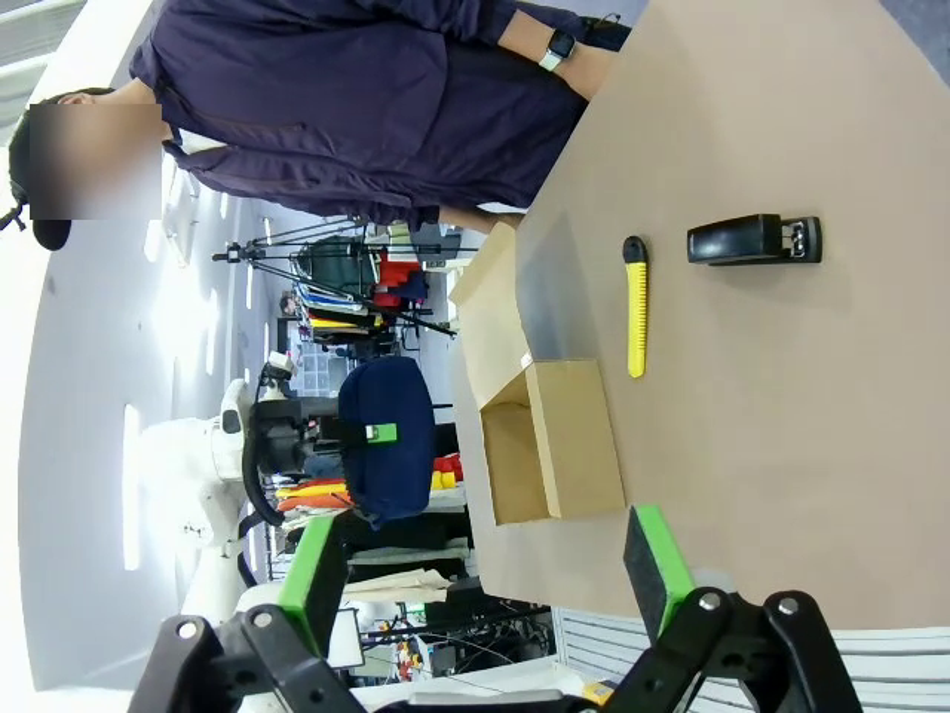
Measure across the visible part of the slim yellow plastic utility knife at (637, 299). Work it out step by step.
True size ~ 14.2 cm
Endpoints: (634, 236), (641, 374)
Size in the image = sqrt((641 - 634)**2 + (374 - 236)**2) = 138 px
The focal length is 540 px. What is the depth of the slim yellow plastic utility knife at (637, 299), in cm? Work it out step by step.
Depth = focal length * true size / size in the image = 540 * 14.2 / 138 = 55.6 cm
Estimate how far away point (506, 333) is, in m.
0.681
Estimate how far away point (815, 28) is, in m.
0.274
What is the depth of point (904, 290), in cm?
25.2
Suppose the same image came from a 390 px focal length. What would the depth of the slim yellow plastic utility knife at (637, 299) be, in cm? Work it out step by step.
Depth = focal length * true size / size in the image = 390 * 14.2 / 138 = 40.1 cm
